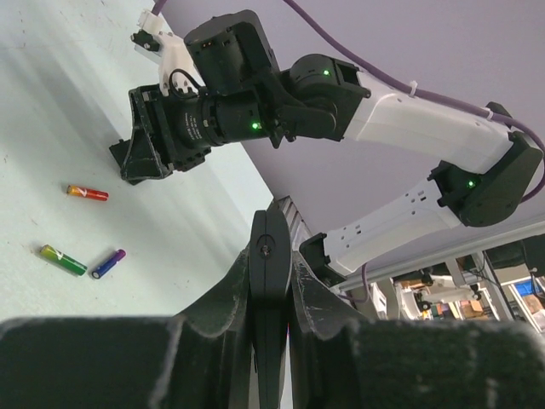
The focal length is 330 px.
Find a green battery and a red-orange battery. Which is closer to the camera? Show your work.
Green battery: at (57, 257), depth ≈ 30.9 cm
Red-orange battery: at (74, 191), depth ≈ 35.0 cm
Comparison: 30.9 < 35.0
Answer: green battery
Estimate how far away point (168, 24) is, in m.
0.710
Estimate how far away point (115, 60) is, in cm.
49.5
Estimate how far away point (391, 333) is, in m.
0.034
